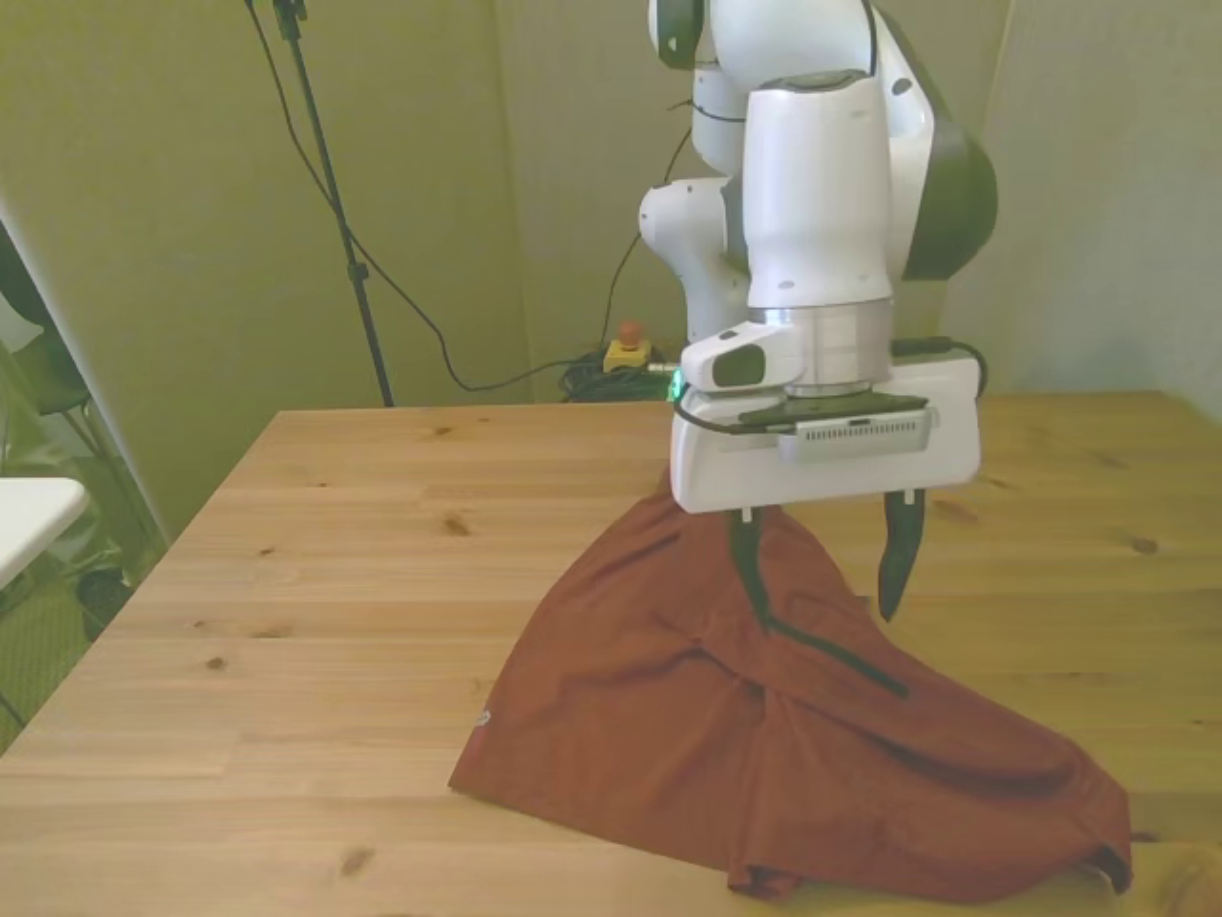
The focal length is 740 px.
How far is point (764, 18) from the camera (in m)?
0.588
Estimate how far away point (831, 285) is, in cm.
42.1
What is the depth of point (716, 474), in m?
0.471
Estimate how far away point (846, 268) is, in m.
0.420
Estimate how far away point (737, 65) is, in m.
0.623
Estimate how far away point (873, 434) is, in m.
0.469
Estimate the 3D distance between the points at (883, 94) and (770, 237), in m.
0.218
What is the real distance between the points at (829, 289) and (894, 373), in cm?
8.6
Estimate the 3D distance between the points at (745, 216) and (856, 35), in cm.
24.4
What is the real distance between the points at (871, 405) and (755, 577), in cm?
13.5
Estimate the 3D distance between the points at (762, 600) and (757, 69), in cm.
43.4
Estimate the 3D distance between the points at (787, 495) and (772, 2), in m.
0.396
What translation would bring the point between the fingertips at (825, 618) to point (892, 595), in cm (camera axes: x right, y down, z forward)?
4.1, -1.9, -1.4
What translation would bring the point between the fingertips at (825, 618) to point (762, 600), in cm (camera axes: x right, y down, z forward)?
-4.8, -1.5, -1.8
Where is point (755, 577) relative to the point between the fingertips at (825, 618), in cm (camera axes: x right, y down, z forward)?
-5.4, -3.2, -2.2
